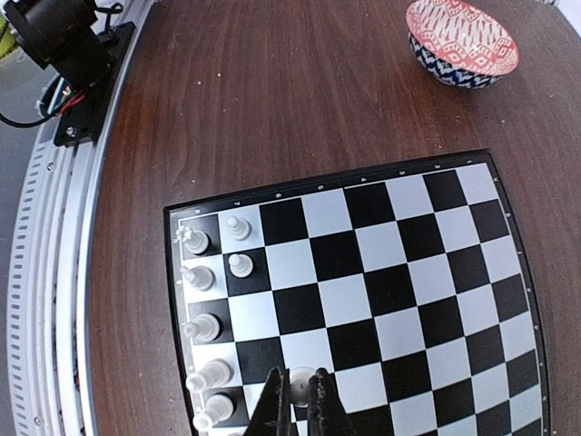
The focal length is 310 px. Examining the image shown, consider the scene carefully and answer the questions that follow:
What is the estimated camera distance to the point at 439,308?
0.19 metres

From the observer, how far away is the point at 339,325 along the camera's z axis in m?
0.20

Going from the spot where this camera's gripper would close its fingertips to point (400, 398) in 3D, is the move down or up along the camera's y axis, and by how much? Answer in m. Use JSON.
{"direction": "down", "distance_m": 0.070}

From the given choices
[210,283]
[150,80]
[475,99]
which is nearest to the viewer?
[210,283]

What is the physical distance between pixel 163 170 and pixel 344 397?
23.6 cm

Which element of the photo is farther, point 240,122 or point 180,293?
point 240,122

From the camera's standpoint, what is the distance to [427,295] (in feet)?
0.65

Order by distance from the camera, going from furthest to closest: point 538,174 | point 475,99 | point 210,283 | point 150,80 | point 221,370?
1. point 150,80
2. point 475,99
3. point 538,174
4. point 210,283
5. point 221,370

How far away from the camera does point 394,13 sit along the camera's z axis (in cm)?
31.1

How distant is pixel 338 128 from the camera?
26.0 centimetres

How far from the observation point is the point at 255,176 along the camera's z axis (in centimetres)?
25.1

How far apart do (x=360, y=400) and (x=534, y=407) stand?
5.89 inches

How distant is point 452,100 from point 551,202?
14.2 centimetres

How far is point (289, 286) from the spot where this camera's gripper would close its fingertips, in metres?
0.11

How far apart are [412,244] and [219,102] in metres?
0.22

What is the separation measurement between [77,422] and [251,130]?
0.32m

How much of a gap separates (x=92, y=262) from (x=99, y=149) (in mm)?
120

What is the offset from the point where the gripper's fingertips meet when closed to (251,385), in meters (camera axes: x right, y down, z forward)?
(-0.031, 0.060, 0.094)

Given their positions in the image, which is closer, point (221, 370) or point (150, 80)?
point (221, 370)

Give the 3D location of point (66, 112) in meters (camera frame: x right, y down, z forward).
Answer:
(-0.271, -0.123, 0.282)

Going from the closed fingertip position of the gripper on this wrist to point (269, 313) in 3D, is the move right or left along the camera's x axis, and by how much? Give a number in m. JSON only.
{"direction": "left", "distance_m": 0.019}

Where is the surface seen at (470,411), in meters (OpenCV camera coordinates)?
(0.127, 0.141, 0.167)

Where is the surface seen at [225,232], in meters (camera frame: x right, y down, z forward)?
(-0.051, 0.013, 0.220)

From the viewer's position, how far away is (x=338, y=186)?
0.743 feet

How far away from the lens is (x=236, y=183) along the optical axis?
0.821 feet

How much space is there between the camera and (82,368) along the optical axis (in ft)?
0.68

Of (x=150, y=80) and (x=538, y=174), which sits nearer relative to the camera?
(x=538, y=174)
